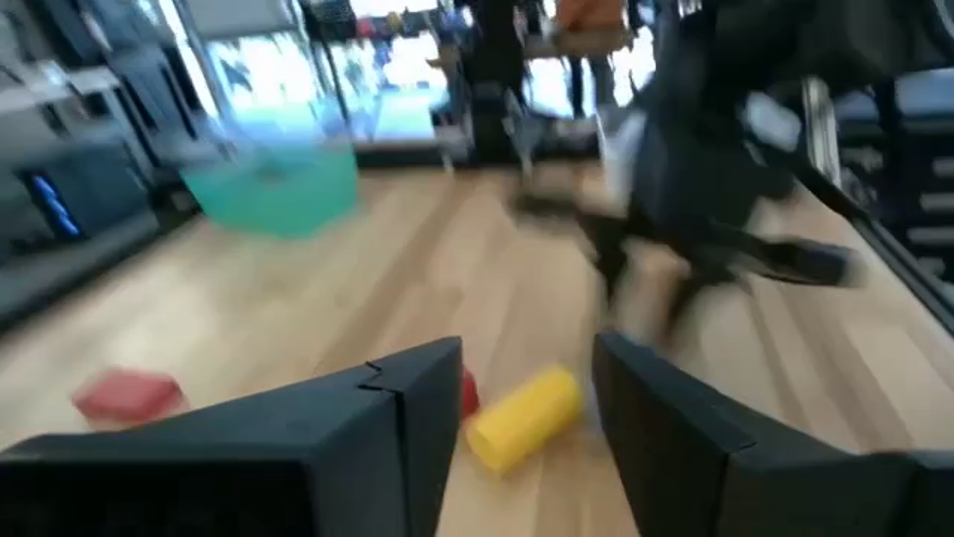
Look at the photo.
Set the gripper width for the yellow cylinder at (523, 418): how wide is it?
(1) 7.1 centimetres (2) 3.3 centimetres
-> (2)
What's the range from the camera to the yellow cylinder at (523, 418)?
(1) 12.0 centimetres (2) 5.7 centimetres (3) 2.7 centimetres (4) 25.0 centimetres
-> (4)
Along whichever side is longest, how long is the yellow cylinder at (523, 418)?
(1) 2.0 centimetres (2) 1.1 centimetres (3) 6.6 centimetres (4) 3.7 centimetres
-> (3)
